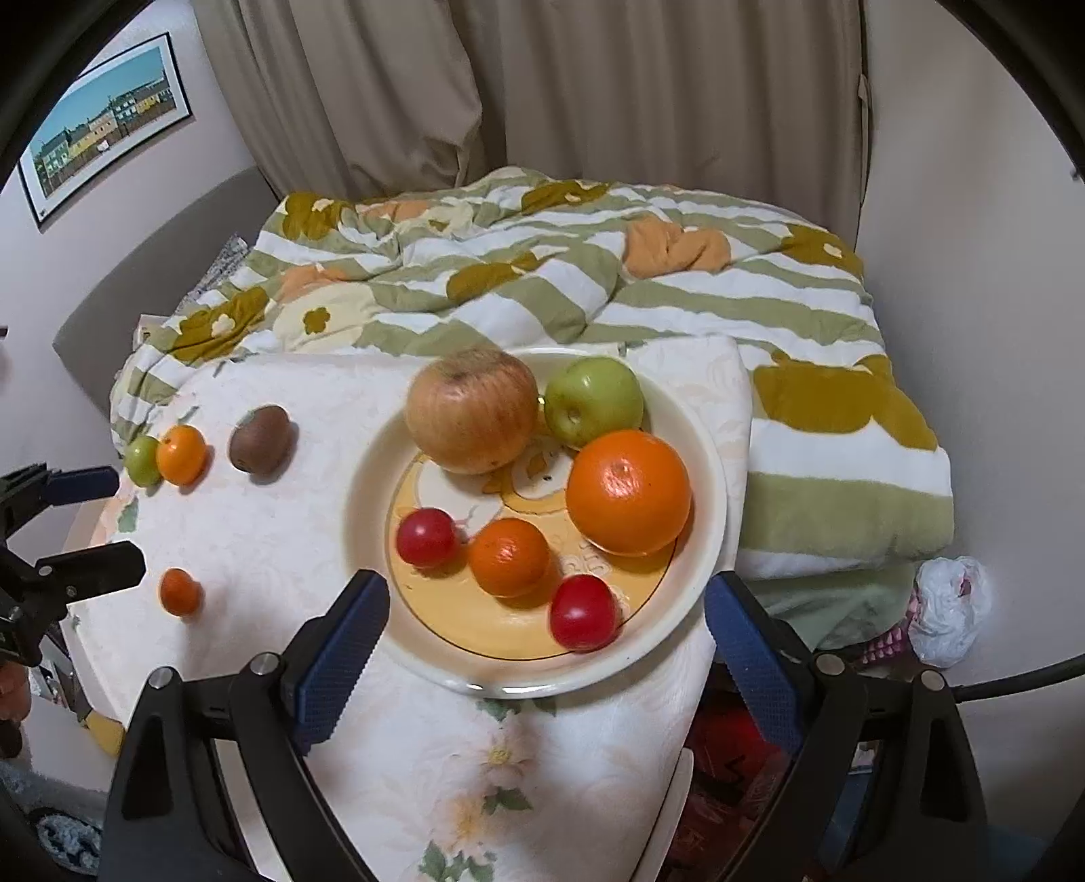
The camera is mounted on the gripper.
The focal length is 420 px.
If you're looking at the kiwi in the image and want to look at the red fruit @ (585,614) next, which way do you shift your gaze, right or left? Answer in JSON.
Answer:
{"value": "right"}
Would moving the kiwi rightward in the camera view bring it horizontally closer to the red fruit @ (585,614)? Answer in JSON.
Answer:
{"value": "yes"}
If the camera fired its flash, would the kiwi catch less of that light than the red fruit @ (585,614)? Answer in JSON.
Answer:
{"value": "yes"}
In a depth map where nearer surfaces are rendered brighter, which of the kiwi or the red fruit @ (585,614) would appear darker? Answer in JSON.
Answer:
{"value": "the kiwi"}
